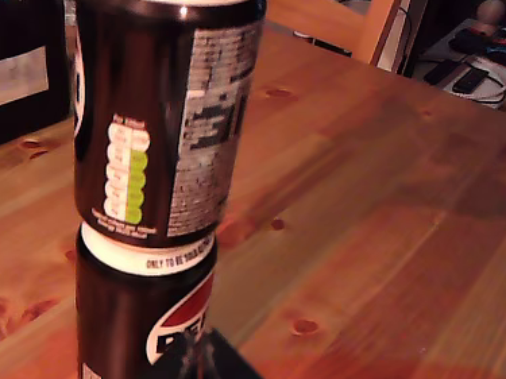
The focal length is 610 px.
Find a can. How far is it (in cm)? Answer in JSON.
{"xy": [139, 297], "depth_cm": 25.6}
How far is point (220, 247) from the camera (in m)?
0.434
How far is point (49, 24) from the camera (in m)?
0.499
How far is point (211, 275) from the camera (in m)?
0.275
